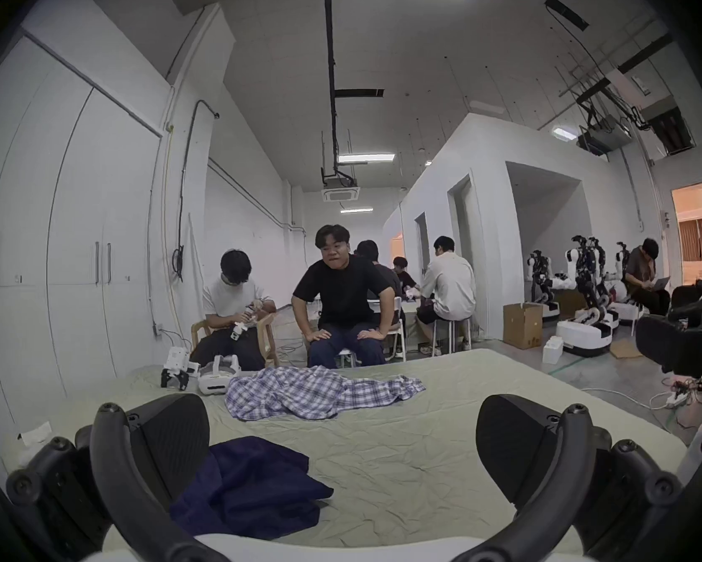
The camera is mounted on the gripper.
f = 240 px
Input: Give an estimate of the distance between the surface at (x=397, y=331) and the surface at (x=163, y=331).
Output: 2.09 m.
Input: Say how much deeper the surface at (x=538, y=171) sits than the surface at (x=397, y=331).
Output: 0.54 m.
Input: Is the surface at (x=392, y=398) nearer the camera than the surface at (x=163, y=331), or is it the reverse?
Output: The surface at (x=392, y=398).
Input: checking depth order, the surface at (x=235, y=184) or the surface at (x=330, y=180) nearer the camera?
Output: The surface at (x=235, y=184).
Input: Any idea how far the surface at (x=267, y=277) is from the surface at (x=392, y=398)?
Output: 6.71 m.
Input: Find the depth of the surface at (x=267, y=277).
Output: 6.89 m.
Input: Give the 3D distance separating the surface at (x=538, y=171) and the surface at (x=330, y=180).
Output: 4.96 m.
